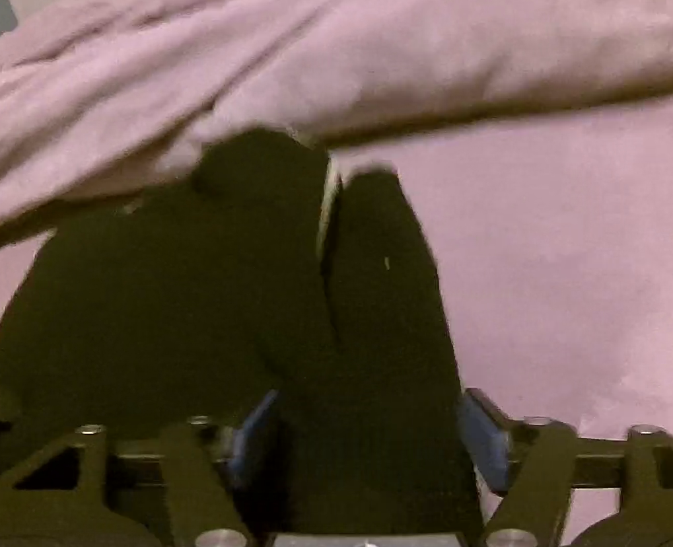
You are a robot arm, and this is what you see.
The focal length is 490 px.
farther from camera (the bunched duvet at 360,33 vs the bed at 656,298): bunched duvet
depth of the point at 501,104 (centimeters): 39.4
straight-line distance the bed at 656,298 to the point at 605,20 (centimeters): 27.3
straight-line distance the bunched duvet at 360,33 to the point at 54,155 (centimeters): 33.8
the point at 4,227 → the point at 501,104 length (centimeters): 57.0
